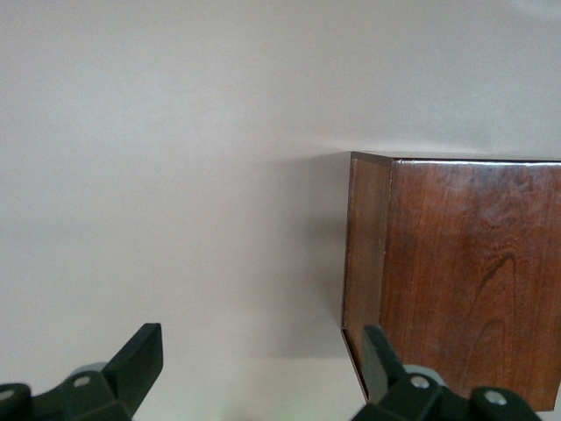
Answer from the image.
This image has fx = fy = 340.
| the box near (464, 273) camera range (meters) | 0.42 |
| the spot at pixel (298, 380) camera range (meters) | 0.69 |
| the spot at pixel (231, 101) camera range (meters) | 0.57 |
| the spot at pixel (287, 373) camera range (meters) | 0.69 |
